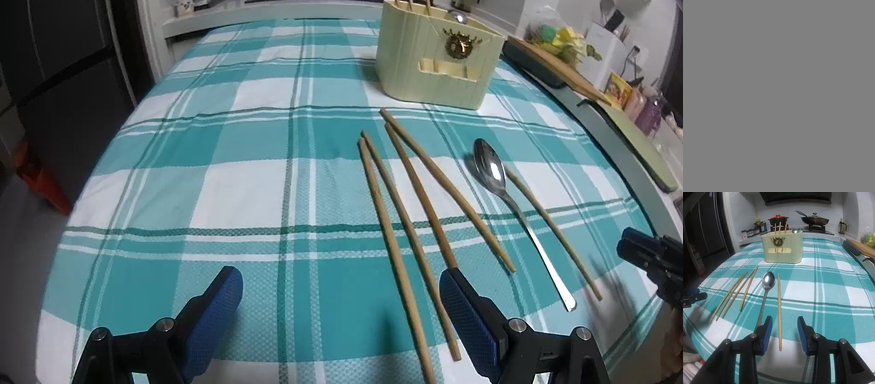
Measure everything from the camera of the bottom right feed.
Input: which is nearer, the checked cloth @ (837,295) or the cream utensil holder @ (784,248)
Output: The checked cloth is the nearer one.
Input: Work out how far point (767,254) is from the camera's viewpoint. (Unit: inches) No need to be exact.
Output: It's about 14 in away.
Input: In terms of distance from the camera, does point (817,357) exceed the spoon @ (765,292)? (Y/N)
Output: N
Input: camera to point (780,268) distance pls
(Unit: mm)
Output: 335 mm or so.
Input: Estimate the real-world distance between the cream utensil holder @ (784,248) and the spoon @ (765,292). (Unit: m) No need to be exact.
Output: Around 0.19 m.
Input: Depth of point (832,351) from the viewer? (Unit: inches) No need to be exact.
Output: The depth is 2 in.
